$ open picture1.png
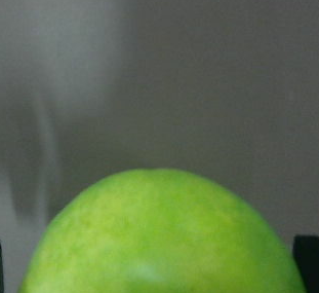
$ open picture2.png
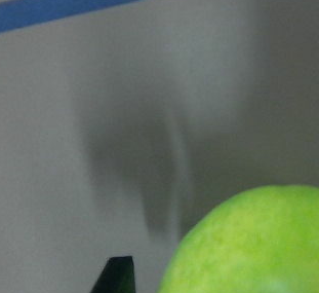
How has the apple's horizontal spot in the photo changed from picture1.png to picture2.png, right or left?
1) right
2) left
1
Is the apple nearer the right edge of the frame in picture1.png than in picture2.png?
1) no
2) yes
1
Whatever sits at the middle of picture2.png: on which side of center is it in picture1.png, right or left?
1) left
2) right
1
